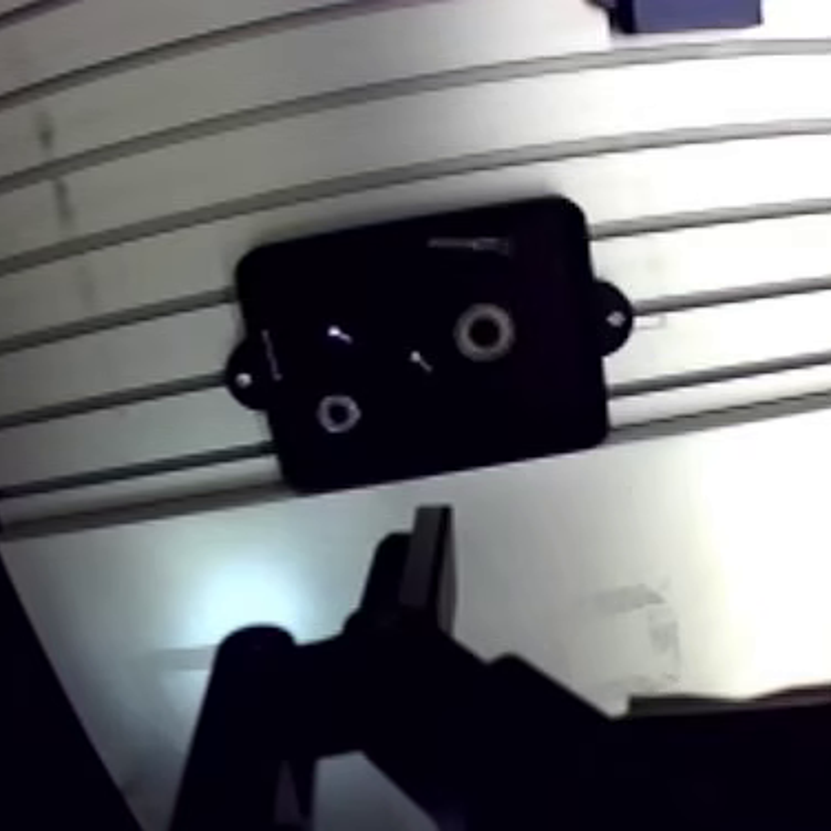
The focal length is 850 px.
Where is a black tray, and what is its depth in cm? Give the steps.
Position in the image: (531, 409)
Edge pixels: (226, 378), (632, 311)
Apparent size = √((632 - 226)² + (378 - 311)²) = 411 px
True size ≈ 24.3 cm
Depth = focal length × true size / apparent size = 850 × 24.3 / 411 = 50.3 cm
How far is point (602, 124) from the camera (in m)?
0.459
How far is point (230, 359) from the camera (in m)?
0.481
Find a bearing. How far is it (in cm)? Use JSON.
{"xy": [482, 334], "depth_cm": 48.7}
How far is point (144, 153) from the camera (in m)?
0.439
